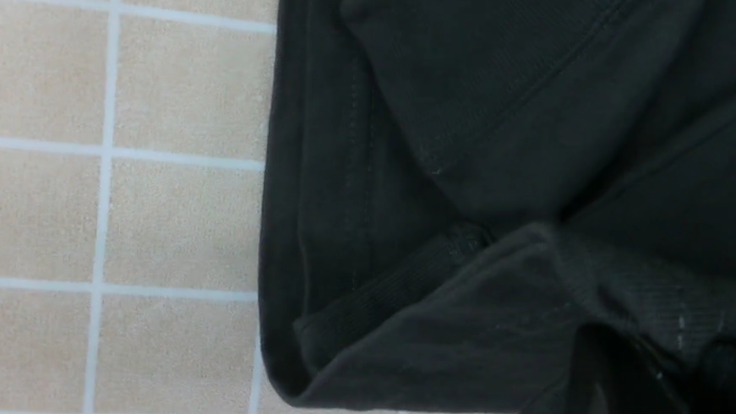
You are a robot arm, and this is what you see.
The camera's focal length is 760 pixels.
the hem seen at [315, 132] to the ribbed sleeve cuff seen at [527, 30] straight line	67 mm.
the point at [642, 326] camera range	104 mm.
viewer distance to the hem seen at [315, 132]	215 mm.
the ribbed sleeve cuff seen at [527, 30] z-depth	216 mm.
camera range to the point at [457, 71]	216 mm.
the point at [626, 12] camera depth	217 mm.
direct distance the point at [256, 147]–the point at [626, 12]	111 mm.
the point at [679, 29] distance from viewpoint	220 mm.
